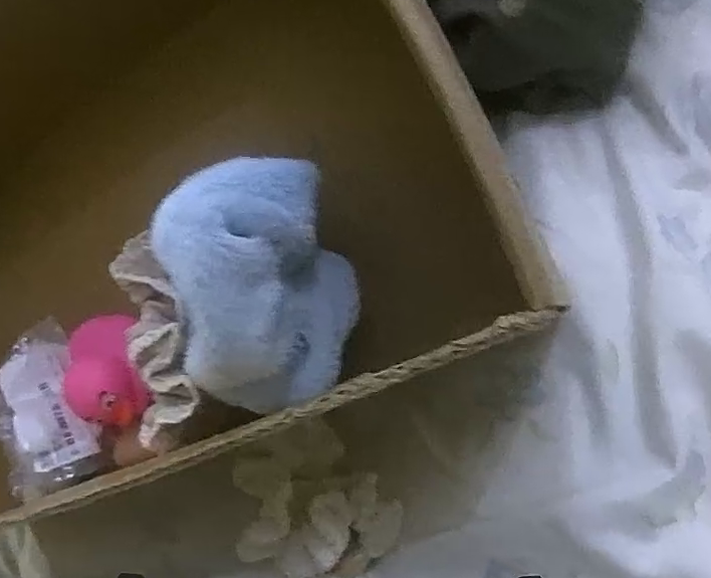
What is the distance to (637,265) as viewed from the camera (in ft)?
0.606

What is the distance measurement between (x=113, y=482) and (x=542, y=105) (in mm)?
198

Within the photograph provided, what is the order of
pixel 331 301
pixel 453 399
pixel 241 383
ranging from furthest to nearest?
pixel 453 399 → pixel 331 301 → pixel 241 383

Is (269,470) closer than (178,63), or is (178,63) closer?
(269,470)

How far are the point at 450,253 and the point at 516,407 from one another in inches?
2.10

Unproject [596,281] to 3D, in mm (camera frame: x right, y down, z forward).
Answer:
(78, -5, 191)

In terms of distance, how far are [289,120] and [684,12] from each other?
0.163m

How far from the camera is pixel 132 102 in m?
0.261

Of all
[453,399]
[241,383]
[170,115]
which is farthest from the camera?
[170,115]

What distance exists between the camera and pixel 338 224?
0.708 feet

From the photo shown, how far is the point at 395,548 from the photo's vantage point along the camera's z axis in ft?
0.602

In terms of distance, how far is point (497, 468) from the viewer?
18.3 cm

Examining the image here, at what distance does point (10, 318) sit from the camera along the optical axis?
28.5 cm

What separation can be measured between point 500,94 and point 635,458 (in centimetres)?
14.0

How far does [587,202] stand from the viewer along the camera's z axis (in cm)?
20.3

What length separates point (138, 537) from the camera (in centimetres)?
23.4

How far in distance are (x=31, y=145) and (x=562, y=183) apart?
0.250 m

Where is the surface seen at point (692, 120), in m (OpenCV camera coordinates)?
(0.119, -0.067, 0.194)

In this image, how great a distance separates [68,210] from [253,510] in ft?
0.547

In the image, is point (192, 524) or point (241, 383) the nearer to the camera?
point (241, 383)

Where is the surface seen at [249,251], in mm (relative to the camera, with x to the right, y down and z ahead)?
(-24, -9, 142)

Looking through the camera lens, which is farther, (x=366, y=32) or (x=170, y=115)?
(x=170, y=115)

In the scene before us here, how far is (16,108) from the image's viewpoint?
0.818 feet
